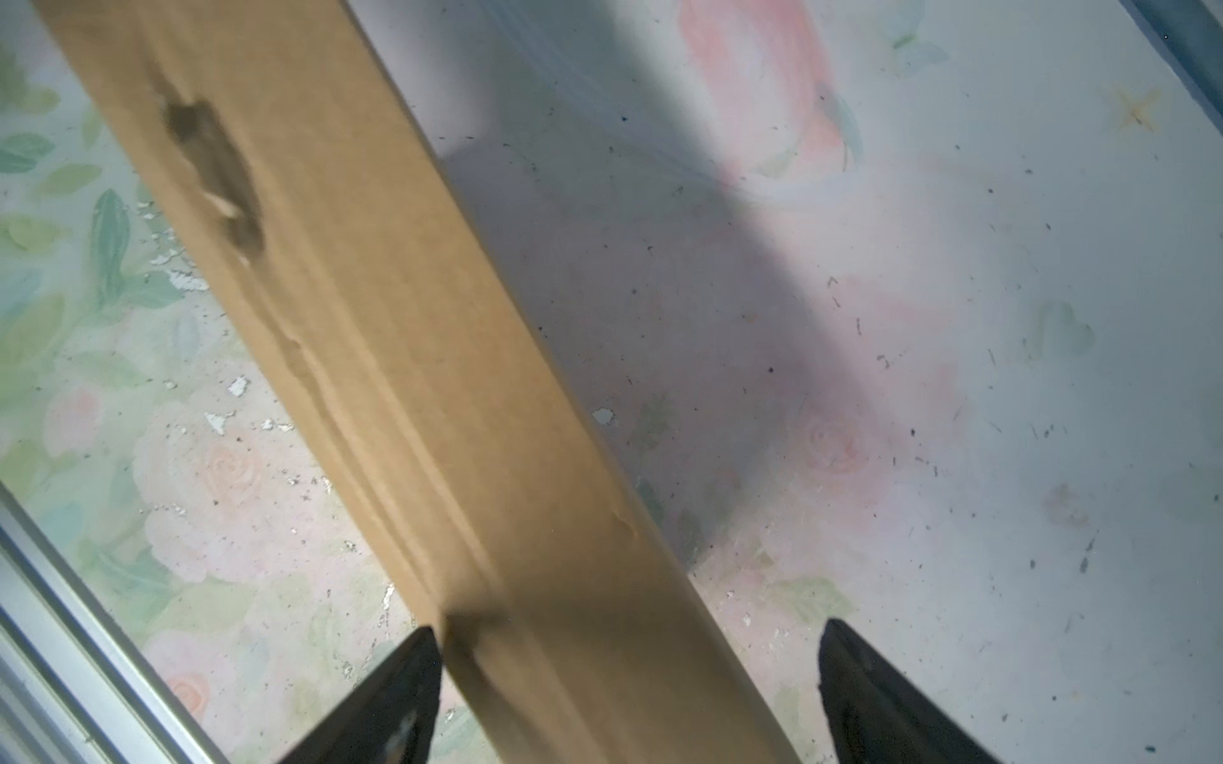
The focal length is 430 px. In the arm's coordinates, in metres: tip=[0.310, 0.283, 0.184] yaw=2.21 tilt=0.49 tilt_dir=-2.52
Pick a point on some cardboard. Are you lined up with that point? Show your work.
Cardboard: pixel (244, 93)
Where the gripper would land: (617, 634)
Gap right in the picture ≈ -0.083 m
Gap up in the picture ≈ 0.114 m
Picture right, in the arm's axes = (cos(yaw), sin(yaw)) = (cos(2.21), sin(2.21)) = (-0.597, 0.803)
Picture up, in the arm's axes = (-sin(yaw), cos(yaw)) = (-0.803, -0.597)
Move = gap right × picture right + gap up × picture up = -0.083 × (-0.597, 0.803) + 0.114 × (-0.803, -0.597) = (-0.042, -0.135) m
New position = tip + move = (0.310, 0.283) + (-0.042, -0.135) = (0.268, 0.148) m
Length of the move = √((-0.042)² + (-0.135)²) = 0.141 m
Lined up (within 0.02 m)? 0.141 ≥ 0.02, so no
